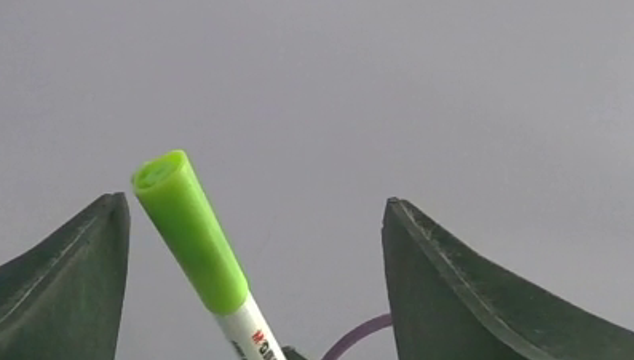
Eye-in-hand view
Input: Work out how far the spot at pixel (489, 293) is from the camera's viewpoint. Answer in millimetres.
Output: 96 mm
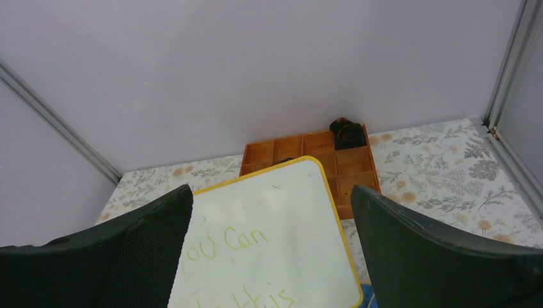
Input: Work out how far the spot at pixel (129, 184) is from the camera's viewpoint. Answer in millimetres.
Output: 931 mm
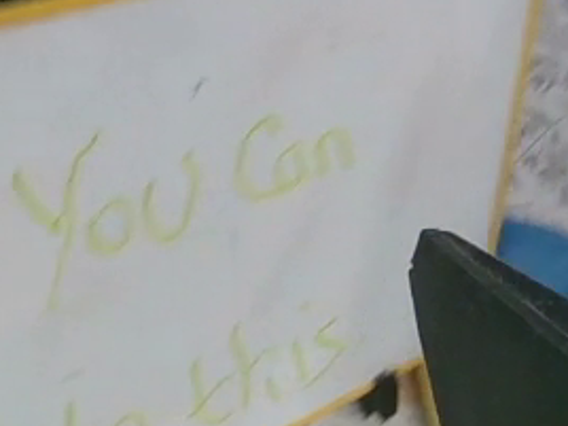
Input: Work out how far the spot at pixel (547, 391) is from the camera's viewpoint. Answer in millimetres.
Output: 105 mm
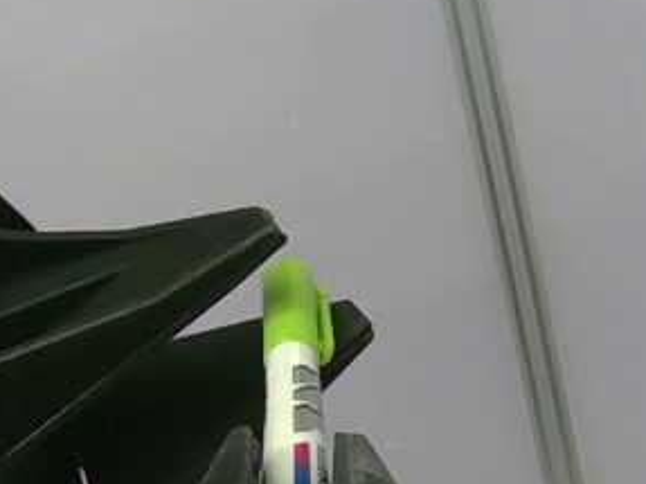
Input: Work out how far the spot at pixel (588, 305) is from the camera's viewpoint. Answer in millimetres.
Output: 935 mm
